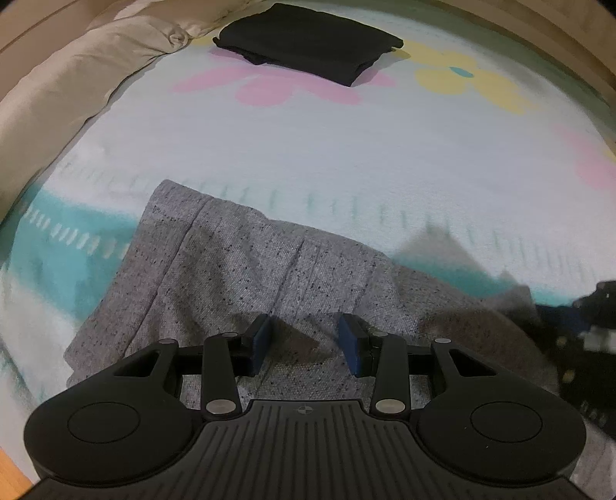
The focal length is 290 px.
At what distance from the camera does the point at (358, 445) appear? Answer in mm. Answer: Around 51 mm.
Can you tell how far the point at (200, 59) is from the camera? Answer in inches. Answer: Approximately 14.4 in.
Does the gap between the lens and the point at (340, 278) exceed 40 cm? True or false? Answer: False.
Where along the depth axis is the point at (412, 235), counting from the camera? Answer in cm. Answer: Depth: 23.3 cm.
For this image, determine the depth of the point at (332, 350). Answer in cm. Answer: That's 15.5 cm.
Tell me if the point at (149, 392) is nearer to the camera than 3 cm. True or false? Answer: False.
